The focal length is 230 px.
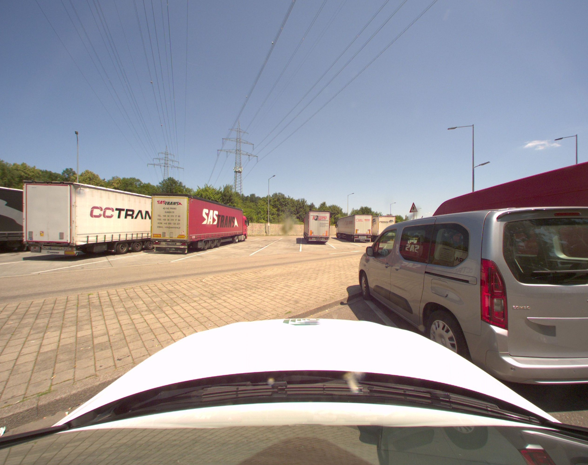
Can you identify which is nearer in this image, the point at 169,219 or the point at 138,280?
the point at 138,280

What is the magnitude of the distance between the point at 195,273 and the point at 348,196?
64464 mm

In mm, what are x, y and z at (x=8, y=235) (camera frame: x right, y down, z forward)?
(-17452, 190, 14149)

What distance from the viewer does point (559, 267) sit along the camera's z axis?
6.36 ft

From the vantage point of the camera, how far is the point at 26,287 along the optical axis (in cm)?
674

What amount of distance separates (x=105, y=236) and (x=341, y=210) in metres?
65.3

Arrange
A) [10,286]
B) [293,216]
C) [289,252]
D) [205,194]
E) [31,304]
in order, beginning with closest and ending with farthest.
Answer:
[31,304] → [10,286] → [289,252] → [205,194] → [293,216]

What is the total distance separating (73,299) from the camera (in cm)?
483

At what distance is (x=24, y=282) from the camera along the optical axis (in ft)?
24.4

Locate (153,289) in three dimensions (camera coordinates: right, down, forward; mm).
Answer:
(-3451, 1384, 5600)

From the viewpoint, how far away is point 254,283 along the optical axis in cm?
641

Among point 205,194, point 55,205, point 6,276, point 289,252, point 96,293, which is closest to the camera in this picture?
point 96,293

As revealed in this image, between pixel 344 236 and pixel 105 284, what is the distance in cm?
3767

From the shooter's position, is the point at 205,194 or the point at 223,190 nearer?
the point at 205,194

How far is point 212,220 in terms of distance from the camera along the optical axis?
758 inches

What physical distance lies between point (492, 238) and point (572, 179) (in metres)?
2.71

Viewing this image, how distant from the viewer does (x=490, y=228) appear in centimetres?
209

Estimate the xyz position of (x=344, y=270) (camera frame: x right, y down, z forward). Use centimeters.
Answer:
(186, 139, 825)

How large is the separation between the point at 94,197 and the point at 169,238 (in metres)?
4.37

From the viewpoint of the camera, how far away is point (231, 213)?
24.1 metres

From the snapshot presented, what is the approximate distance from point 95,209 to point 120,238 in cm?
246

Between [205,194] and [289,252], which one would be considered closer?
[289,252]

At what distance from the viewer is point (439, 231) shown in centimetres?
283
